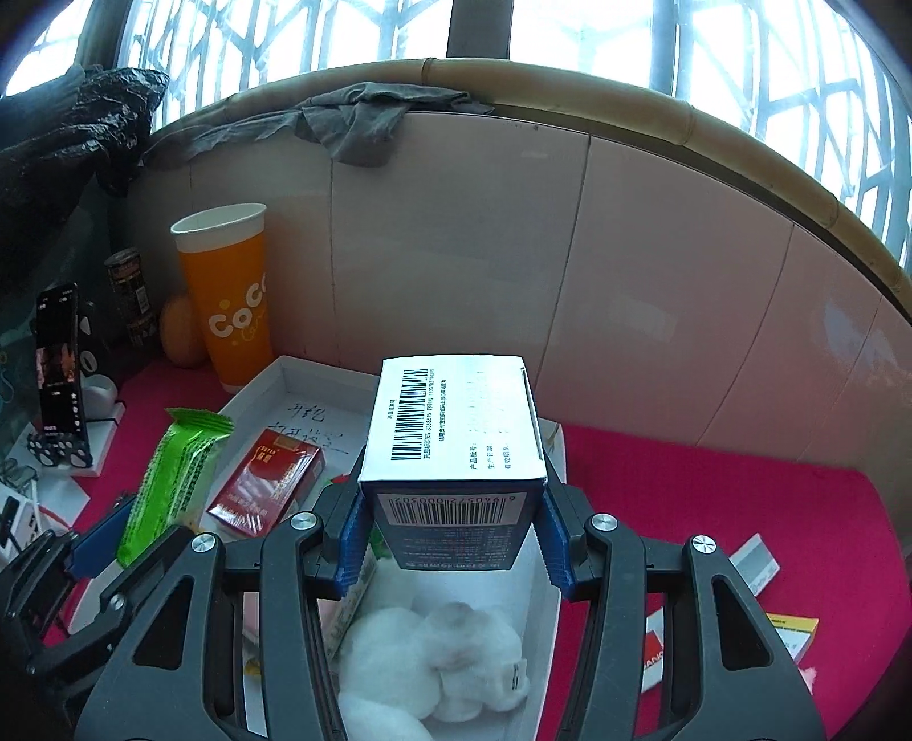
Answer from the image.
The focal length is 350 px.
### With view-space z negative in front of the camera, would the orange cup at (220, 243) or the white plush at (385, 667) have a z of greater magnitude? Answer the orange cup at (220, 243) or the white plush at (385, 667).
the orange cup

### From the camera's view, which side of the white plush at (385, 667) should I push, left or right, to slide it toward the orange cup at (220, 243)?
right

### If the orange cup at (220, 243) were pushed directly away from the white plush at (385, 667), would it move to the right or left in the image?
left

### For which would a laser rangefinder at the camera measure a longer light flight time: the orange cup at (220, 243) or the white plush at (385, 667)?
the orange cup

